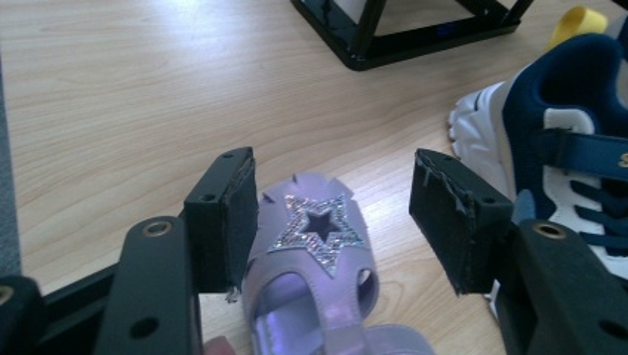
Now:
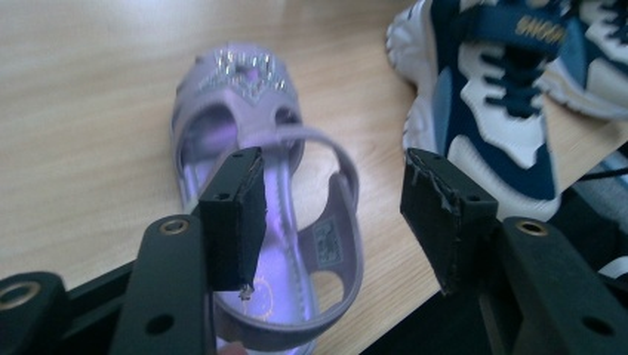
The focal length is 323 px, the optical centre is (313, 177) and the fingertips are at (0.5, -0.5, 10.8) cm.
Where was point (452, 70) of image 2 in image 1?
[534, 193]
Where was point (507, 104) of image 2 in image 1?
[606, 244]
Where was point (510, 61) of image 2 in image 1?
[608, 193]
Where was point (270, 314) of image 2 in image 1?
out of view
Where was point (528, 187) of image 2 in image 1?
out of view
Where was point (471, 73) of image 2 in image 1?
[560, 200]
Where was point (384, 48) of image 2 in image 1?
[446, 135]
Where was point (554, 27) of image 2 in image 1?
out of view
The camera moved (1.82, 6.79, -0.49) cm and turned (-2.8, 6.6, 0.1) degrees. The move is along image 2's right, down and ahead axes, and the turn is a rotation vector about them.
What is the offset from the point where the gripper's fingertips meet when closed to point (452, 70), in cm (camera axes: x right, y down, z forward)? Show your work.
In image 1: (534, 193)
Lens distortion: small
With the camera's turn undone = (534, 193) rotated by (2.8, -6.6, -0.1) degrees = (483, 176)
Parallax in y = 176 - 70 = 106 px
Pixels from centre = 176 - 177 = -1 px
Depth = (focal length * move down - pixels from centre * move ahead) / parallax = (323 * 6.79 - (-1) * (-0.49)) / 106 = (2193.17 - 0.49) / 106 = 2192.68 / 106 = 20.7 cm
Right of the camera = (x - centre x) * depth / focal length = (452 - 313) * 20.7 / 323 = 8.9 cm
Down from the camera = (y - centre y) * depth / focal length = (70 - 177) * 20.7 / 323 = -6.9 cm
From the fingertips = (right, down, depth) - fingertips = (8.9, -6.9, 20.7) - (0.5, -0.5, 10.8) = (8.4, -6.4, 9.9) cm
Between the fingers? no
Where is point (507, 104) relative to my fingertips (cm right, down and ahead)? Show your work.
In image 1: (606, 244)
Lens distortion: small
With the camera's turn undone = (606, 244) rotated by (2.8, -6.6, -0.1) degrees = (542, 222)
Parallax in y = 222 - 104 = 118 px
Pixels from centre = 222 - 177 = 45 px
Depth = (focal length * move down - pixels from centre * move ahead) / parallax = (323 * 6.79 - 45 * (-0.49)) / 118 = (2193.17 - (-22.05)) / 118 = 2215.22 / 118 = 18.8 cm
Right of the camera = (x - centre x) * depth / focal length = (507 - 313) * 18.8 / 323 = 11.3 cm
Down from the camera = (y - centre y) * depth / focal length = (104 - 177) * 18.8 / 323 = -4.2 cm
From the fingertips = (right, down, depth) - fingertips = (11.3, -4.2, 18.8) - (0.5, -0.5, 10.8) = (10.8, -3.7, 8.0) cm
Between the fingers? no
